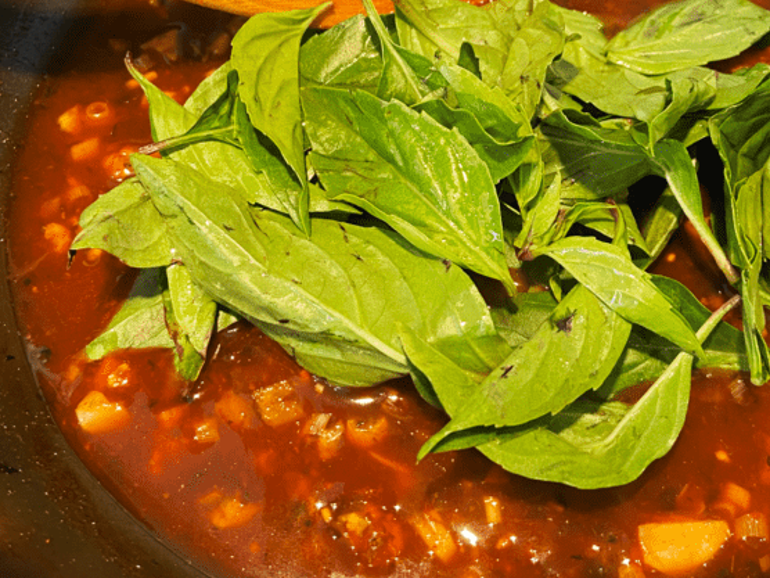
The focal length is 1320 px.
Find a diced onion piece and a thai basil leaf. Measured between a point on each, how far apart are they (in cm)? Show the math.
Diced onion piece: pixel (683, 544), depth ≈ 31.4 cm
Thai basil leaf: pixel (319, 282), depth ≈ 30.9 cm
Gap in the image plane ≈ 10.6 cm
Depth gap = 31.4 − 30.9 = 0.5 cm
Total distance = √(gap in the image plane² + depth gap²) = √(10.6² + 0.5²) = 10.6 cm
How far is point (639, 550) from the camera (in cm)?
31.3
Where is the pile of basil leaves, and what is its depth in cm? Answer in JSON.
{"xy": [481, 193], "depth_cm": 30.7}
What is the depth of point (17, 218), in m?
0.360
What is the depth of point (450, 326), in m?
0.304
